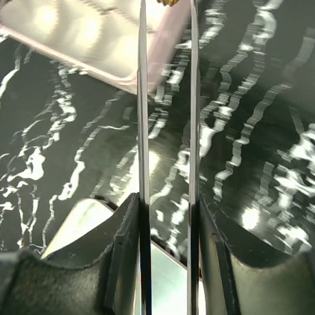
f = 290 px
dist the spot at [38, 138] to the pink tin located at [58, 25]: 5.1 inches
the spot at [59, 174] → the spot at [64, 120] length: 2.5 inches
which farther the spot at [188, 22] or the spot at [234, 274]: The spot at [188, 22]
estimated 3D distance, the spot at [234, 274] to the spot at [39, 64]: 14.5 inches
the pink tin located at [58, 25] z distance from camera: 12.5 inches
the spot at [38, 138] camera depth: 14.1 inches
